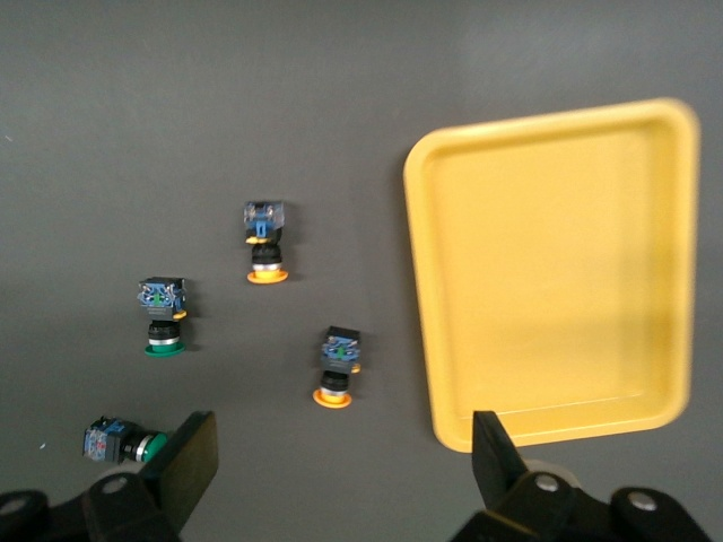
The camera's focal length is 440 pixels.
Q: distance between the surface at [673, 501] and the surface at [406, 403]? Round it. Approx. 41 cm
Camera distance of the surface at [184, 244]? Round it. Approx. 45 cm
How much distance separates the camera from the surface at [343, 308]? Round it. Approx. 47 cm
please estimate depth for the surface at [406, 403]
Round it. Approx. 49 cm
